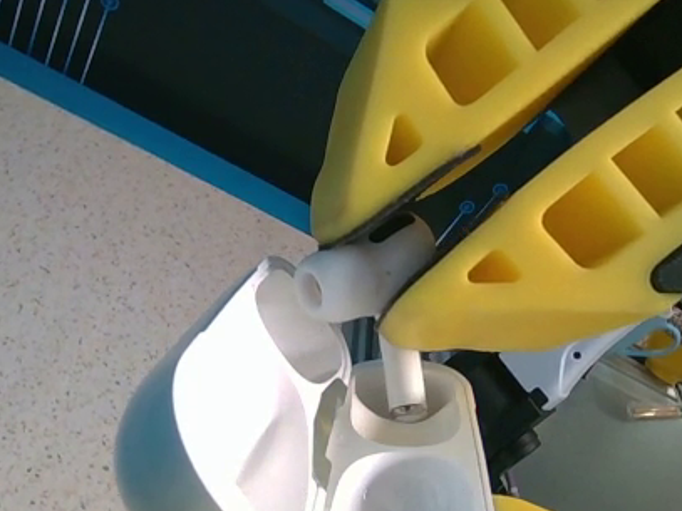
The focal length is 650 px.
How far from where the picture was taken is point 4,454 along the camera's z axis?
0.39m

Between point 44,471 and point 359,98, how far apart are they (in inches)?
15.27

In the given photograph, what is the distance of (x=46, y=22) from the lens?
67.7cm

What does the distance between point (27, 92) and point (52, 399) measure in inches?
13.38

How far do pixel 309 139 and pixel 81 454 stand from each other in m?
0.42

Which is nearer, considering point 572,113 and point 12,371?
point 572,113

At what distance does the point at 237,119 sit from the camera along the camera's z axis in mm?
718

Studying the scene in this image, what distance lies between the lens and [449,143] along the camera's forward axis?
0.09 m

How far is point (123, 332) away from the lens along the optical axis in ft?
1.64

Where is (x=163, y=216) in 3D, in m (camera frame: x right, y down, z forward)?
(-0.163, -0.035, 0.616)

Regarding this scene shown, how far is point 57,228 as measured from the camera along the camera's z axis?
1.774ft

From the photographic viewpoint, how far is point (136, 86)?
70.7cm

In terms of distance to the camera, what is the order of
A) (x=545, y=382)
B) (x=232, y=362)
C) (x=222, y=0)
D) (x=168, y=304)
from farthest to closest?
(x=222, y=0), (x=168, y=304), (x=545, y=382), (x=232, y=362)

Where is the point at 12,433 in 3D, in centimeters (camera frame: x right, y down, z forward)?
(-20.1, 10.9, 40.6)

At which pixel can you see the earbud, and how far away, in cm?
(352, 278), 8.9 cm

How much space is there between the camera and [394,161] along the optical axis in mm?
90

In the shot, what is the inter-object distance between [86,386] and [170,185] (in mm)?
256

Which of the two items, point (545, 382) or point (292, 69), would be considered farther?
point (292, 69)
